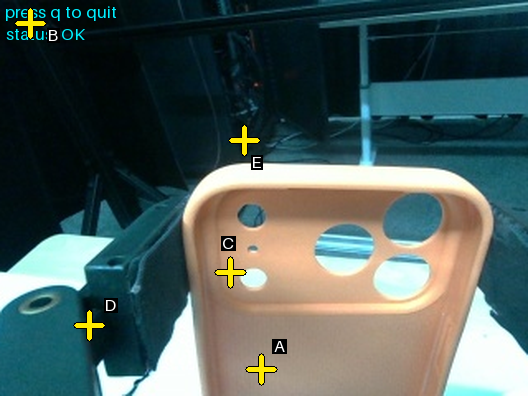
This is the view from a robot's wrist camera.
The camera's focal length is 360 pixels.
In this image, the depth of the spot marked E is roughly 174.6cm.
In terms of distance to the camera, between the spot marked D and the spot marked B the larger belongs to the spot marked B.
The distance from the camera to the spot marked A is 11.0cm.
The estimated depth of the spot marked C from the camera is 9.5cm.
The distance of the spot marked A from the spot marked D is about 6.1cm.
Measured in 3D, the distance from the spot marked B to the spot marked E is 89.8cm.
